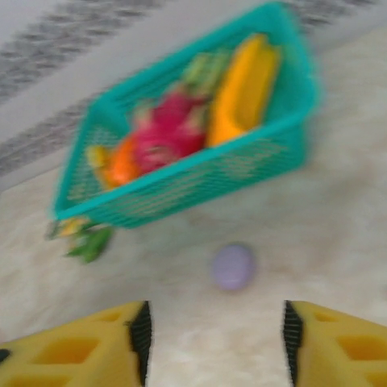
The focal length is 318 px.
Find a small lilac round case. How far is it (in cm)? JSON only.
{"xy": [232, 267], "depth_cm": 32.9}
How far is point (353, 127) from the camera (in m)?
0.380
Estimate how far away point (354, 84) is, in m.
0.420
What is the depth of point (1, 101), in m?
0.589
